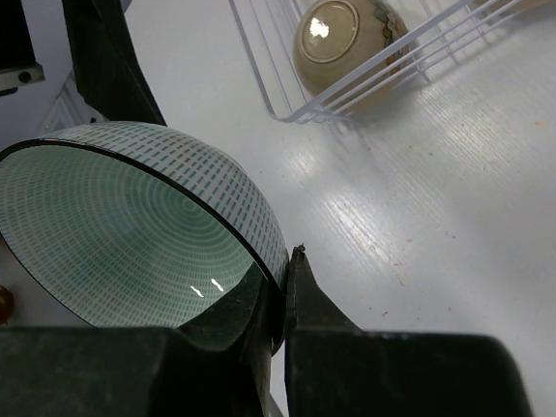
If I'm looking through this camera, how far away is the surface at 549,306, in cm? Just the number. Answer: 31
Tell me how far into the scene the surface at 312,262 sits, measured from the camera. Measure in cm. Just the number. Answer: 44
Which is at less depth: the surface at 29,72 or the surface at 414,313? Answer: surface at 29,72
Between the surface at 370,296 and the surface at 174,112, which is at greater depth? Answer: surface at 174,112
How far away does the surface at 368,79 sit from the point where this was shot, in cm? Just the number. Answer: 31
